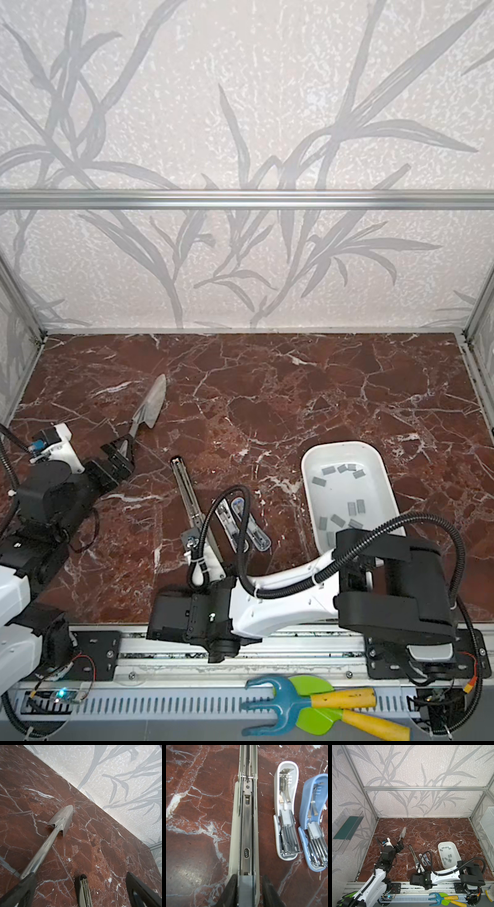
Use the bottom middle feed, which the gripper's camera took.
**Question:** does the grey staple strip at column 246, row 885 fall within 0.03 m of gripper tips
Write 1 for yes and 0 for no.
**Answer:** 1

